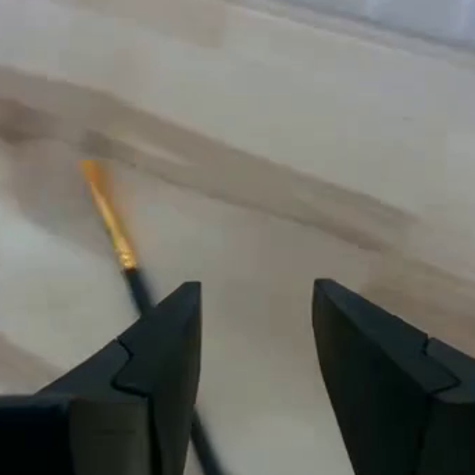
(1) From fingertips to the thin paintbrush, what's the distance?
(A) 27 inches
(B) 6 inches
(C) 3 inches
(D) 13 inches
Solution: C
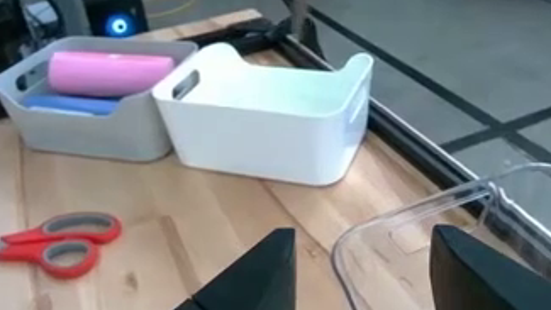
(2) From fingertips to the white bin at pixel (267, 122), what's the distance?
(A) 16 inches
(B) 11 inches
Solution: A
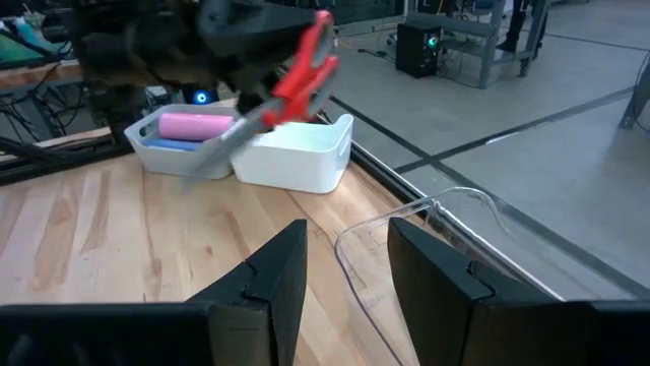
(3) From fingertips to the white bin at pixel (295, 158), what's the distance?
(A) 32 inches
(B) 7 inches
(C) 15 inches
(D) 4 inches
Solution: C
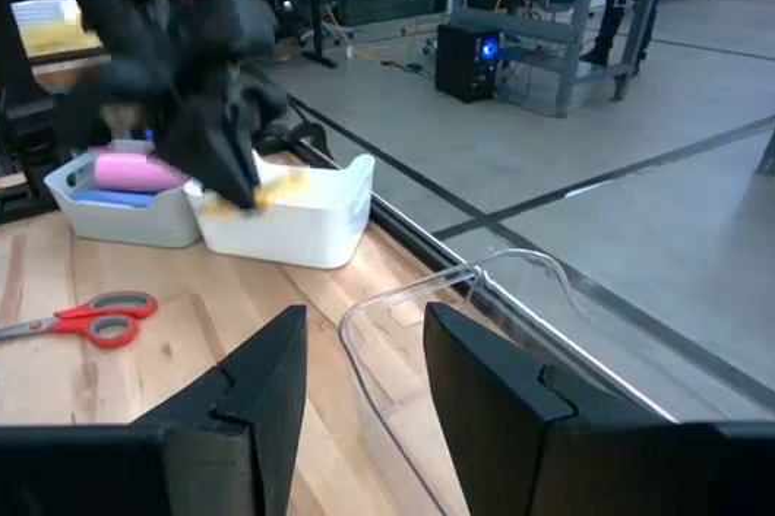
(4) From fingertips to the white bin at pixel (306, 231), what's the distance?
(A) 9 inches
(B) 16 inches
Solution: B
